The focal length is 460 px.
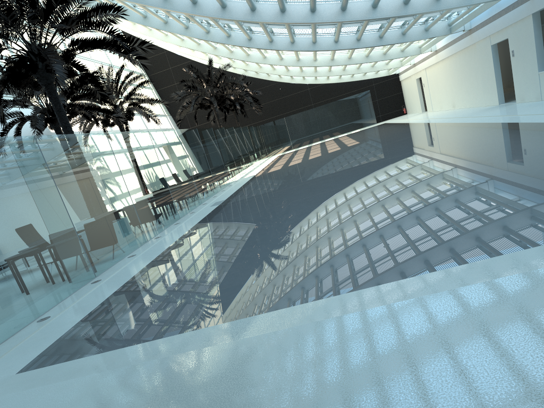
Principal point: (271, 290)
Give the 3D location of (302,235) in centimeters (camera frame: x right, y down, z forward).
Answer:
(46, -83, 705)

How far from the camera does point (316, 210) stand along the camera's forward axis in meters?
8.70

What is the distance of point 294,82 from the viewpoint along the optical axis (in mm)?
37647

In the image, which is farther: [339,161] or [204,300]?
[339,161]

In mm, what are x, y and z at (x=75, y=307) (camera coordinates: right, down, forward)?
(-2933, 264, 6920)

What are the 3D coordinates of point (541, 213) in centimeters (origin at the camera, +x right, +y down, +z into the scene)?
(274, -78, 472)

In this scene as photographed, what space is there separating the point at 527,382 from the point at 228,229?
312 inches

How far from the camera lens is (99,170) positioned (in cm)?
984

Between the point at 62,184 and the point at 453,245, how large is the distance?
6.91 m

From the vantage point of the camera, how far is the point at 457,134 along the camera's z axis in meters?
13.7

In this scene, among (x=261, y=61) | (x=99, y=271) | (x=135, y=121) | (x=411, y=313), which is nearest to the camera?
(x=411, y=313)

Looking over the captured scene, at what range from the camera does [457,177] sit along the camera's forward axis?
7.72 metres

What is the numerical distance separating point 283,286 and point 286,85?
37.4 metres

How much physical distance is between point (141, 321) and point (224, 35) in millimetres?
19245

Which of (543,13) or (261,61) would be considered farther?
(261,61)

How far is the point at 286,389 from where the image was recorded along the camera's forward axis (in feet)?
9.43

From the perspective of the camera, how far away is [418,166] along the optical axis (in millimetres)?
10067

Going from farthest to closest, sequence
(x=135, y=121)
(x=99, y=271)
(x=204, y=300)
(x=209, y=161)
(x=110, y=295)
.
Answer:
(x=135, y=121)
(x=209, y=161)
(x=99, y=271)
(x=110, y=295)
(x=204, y=300)

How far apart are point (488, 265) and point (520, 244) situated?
0.53 metres

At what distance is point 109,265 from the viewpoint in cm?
928

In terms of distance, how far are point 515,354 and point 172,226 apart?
1137 centimetres

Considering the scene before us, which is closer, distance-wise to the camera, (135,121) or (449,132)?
(449,132)

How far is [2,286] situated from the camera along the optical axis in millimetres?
6363
